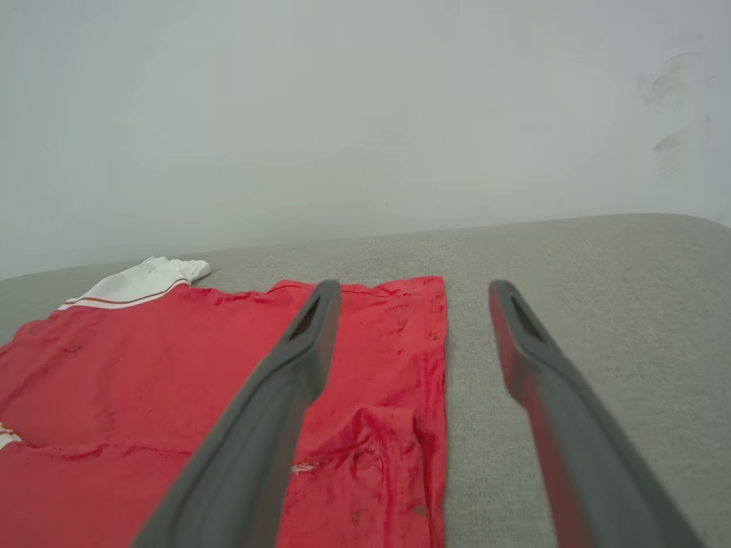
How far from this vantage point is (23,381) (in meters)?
0.352

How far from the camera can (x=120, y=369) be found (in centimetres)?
34.1

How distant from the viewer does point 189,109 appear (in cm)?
59.6

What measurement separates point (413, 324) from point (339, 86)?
15.68 inches

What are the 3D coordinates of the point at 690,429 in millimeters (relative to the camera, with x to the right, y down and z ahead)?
(189, 92, 193)

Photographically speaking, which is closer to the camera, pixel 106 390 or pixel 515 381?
pixel 515 381

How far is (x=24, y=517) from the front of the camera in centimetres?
24.1

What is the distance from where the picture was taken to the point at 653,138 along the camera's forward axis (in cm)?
50.0

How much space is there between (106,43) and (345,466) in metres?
0.667

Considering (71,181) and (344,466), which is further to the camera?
(71,181)

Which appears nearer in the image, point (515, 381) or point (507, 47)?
point (515, 381)

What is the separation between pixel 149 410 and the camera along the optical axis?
293 millimetres

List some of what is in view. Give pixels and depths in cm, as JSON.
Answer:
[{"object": "pale wall", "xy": [381, 115], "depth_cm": 55.4}, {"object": "garment", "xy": [152, 395], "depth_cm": 30.5}]

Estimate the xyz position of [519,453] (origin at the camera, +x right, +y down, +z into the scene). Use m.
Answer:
(0.089, 0.104, 0.206)

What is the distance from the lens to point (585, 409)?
6.3 cm

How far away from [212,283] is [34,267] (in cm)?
68.6

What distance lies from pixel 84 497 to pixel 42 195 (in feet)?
2.350

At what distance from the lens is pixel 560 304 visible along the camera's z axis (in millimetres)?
294
